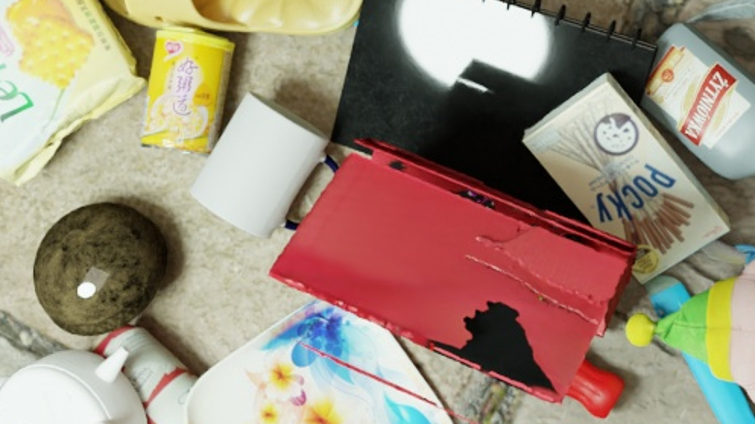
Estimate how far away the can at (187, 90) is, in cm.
118.8
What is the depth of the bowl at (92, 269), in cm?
118.6
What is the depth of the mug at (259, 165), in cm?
116.2
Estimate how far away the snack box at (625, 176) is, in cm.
106.1
